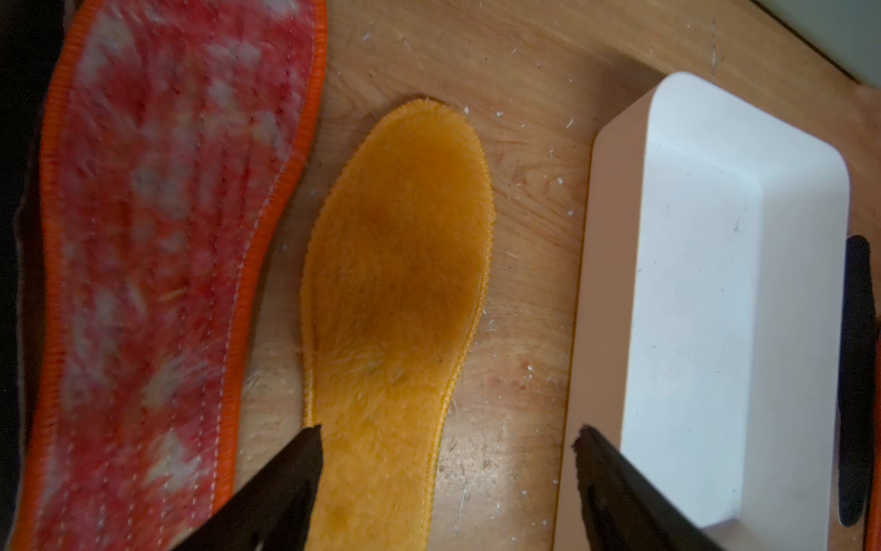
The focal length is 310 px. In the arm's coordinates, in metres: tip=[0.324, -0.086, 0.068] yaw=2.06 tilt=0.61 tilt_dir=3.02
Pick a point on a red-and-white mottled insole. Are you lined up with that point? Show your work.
Red-and-white mottled insole: pixel (181, 108)
Where the gripper would land if lowered straight down: (407, 389)
Error right in the image ≈ -0.083 m
Error up in the image ≈ 0.104 m
Image right, in the arm's axes = (cos(yaw), sin(yaw)) = (cos(2.06), sin(2.06)) = (-0.470, 0.883)
Image up, in the arm's axes = (-sin(yaw), cos(yaw)) = (-0.883, -0.470)
Move = error right × image right + error up × image up = -0.083 × (-0.470, 0.883) + 0.104 × (-0.883, -0.470) = (-0.053, -0.122) m
Goal = tip + move = (0.324, -0.086) + (-0.053, -0.122) = (0.271, -0.208) m
Length of the move = √((-0.053)² + (-0.122)²) = 0.133 m
Lined up (within 0.02 m)? 0.133 ≥ 0.02, so no
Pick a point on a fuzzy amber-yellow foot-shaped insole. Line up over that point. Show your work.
Fuzzy amber-yellow foot-shaped insole: pixel (396, 274)
Where the gripper would land if lowered straight down: (407, 389)
Error right in the image ≈ -0.006 m
Error up in the image ≈ 0.048 m
Image right, in the arm's axes = (cos(yaw), sin(yaw)) = (cos(2.06), sin(2.06)) = (-0.470, 0.883)
Image up, in the arm's axes = (-sin(yaw), cos(yaw)) = (-0.883, -0.470)
Move = error right × image right + error up × image up = -0.006 × (-0.470, 0.883) + 0.048 × (-0.883, -0.470) = (-0.040, -0.028) m
Goal = tip + move = (0.324, -0.086) + (-0.040, -0.028) = (0.284, -0.114) m
Length of the move = √((-0.040)² + (-0.028)²) = 0.049 m
Lined up already (within 0.02 m)? 0.049 ≥ 0.02, so no
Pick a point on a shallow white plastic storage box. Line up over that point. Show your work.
Shallow white plastic storage box: pixel (708, 324)
Where the gripper would land if lowered straight down: (407, 389)
Error right in the image ≈ 0.212 m
Error up in the image ≈ 0.014 m
Image right, in the arm's axes = (cos(yaw), sin(yaw)) = (cos(2.06), sin(2.06)) = (-0.470, 0.883)
Image up, in the arm's axes = (-sin(yaw), cos(yaw)) = (-0.883, -0.470)
Move = error right × image right + error up × image up = 0.212 × (-0.470, 0.883) + 0.014 × (-0.883, -0.470) = (-0.112, 0.181) m
Goal = tip + move = (0.324, -0.086) + (-0.112, 0.181) = (0.212, 0.095) m
Length of the move = √((-0.112)² + 0.181²) = 0.213 m
Lined up already (within 0.02 m)? 0.213 ≥ 0.02, so no
